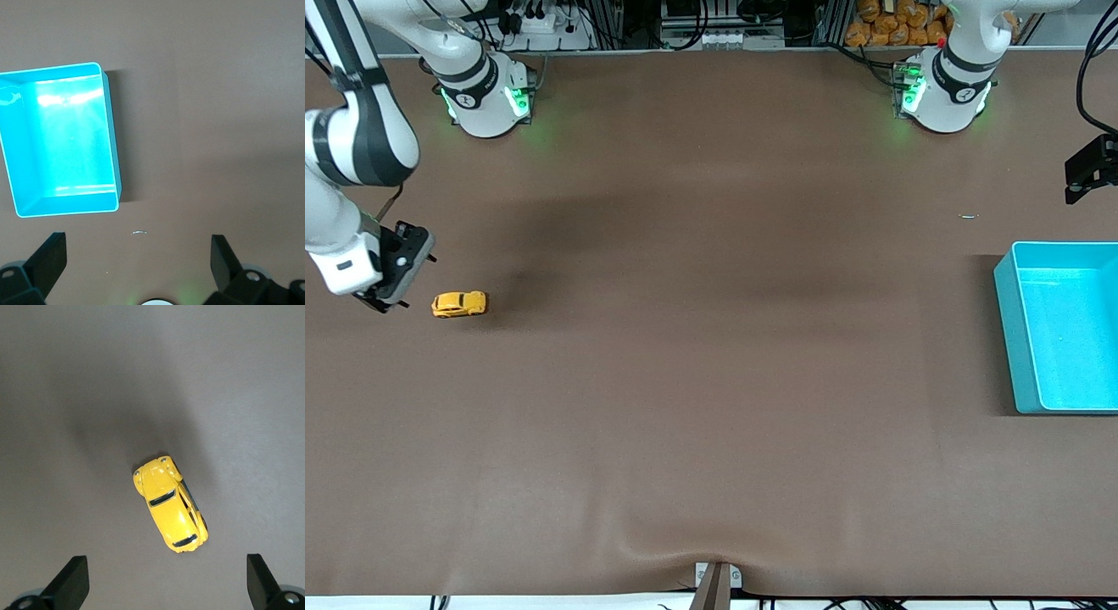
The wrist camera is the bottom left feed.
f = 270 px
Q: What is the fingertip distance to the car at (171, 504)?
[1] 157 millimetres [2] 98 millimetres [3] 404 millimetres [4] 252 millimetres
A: 2
